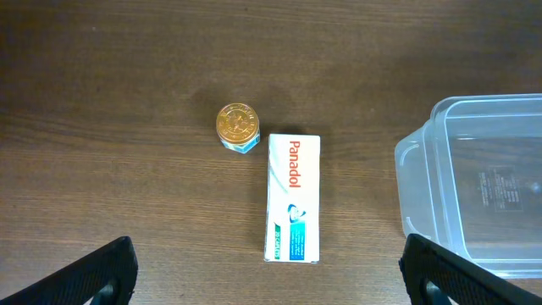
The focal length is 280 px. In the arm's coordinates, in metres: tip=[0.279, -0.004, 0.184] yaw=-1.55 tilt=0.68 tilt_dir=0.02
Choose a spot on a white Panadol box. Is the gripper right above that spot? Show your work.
White Panadol box: at (292, 234)
Where the gripper would land: (270, 230)
Error right in the picture ≈ 0.021 m
Error up in the picture ≈ -0.002 m
Picture right, in the arm's axes = (cos(yaw), sin(yaw)) = (cos(-1.55), sin(-1.55)) = (0.021, -1.000)
Picture up, in the arm's axes = (-sin(yaw), cos(yaw)) = (1.000, 0.021)
Move = error right × picture right + error up × picture up = 0.021 × (0.021, -1.000) + (-0.002) × (1.000, 0.021) = (-0.002, -0.021) m
Goal = tip + move = (0.279, -0.004) + (-0.002, -0.021) = (0.277, -0.025) m
Distance to move = √((-0.002)² + (-0.021)²) = 0.021 m
Lined up (within 0.02 m)? 0.021 ≥ 0.02, so no
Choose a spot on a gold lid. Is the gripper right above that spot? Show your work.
Gold lid: at (238, 123)
Where the gripper would land: (270, 230)
Error right in the picture ≈ -0.030 m
Error up in the picture ≈ 0.096 m
Picture right, in the arm's axes = (cos(yaw), sin(yaw)) = (cos(-1.55), sin(-1.55)) = (0.021, -1.000)
Picture up, in the arm's axes = (-sin(yaw), cos(yaw)) = (1.000, 0.021)
Move = error right × picture right + error up × picture up = -0.030 × (0.021, -1.000) + 0.096 × (1.000, 0.021) = (0.095, 0.032) m
Goal = tip + move = (0.279, -0.004) + (0.095, 0.032) = (0.374, 0.028) m
Distance to move = √(0.095² + 0.032²) = 0.100 m
Lined up (within 0.02 m)? 0.100 ≥ 0.02, so no
